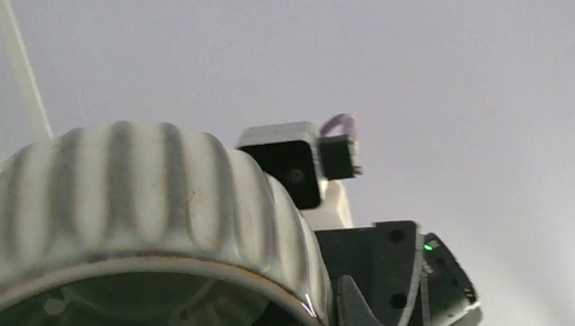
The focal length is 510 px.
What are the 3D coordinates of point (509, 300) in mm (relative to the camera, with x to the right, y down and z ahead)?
(370, 228, 794)

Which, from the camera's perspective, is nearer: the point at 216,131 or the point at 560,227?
the point at 216,131

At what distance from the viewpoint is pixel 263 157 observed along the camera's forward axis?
26.1 cm

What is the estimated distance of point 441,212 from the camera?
0.73 meters

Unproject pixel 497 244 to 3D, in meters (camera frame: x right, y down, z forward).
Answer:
(0.332, 0.127, 0.763)

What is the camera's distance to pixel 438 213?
0.73 m

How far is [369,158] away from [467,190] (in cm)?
16.4

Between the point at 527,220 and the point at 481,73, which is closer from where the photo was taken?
the point at 481,73

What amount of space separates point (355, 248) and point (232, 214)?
0.457 ft

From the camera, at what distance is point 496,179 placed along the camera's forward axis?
73.5cm

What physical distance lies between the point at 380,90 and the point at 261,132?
0.43 metres

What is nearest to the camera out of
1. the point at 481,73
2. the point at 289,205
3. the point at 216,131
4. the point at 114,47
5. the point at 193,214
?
the point at 193,214

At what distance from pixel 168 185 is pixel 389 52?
60.3 centimetres

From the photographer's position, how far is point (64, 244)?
0.09 metres

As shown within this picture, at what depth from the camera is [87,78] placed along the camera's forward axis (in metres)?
0.60

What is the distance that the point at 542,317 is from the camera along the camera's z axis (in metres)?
0.81

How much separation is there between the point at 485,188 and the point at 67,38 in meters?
0.58

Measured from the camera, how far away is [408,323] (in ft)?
0.69

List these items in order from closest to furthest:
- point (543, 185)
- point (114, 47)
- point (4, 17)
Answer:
point (4, 17), point (114, 47), point (543, 185)

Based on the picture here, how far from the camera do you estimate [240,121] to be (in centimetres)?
65.2

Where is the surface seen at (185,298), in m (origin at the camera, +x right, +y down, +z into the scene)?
(-0.030, 0.040, 0.150)

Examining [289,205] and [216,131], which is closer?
[289,205]

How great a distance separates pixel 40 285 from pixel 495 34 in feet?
2.31
